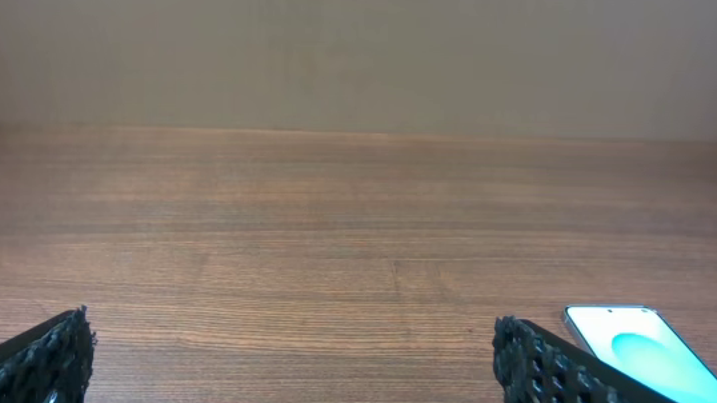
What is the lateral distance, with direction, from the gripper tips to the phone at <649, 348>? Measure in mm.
Around 243 millimetres right.
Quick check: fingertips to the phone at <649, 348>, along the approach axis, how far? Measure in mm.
147 millimetres.
